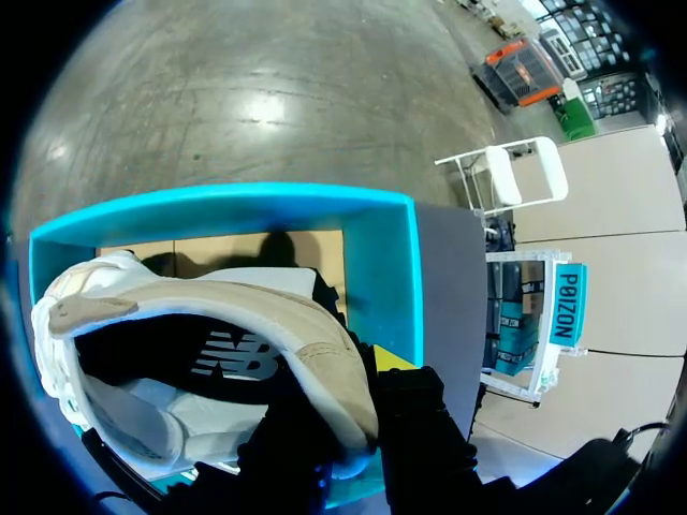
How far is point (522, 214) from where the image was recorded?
5.407 feet

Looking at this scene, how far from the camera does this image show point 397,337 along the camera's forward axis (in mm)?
185

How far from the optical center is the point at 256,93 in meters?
0.914

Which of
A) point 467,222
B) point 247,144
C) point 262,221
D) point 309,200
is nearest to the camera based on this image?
point 309,200

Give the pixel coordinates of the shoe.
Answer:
[194, 311]

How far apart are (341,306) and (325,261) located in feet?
0.198

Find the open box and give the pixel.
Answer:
(392, 259)

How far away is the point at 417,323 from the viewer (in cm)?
16.4

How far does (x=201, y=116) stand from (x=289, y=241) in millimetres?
1205

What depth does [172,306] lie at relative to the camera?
0.066 metres

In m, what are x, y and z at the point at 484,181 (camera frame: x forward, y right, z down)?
(1.740, 1.151, -0.750)

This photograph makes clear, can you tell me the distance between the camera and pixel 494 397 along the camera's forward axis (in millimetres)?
1362

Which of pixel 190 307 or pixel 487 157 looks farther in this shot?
pixel 487 157

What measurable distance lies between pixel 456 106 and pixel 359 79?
106.2 cm

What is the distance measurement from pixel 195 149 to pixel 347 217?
44.36 inches

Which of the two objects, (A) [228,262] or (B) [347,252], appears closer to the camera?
(A) [228,262]

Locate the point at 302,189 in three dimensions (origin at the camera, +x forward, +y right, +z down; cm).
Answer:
(12.9, -3.4, -4.5)

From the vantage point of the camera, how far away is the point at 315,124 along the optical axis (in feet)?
3.492

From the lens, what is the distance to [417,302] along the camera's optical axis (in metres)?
0.164
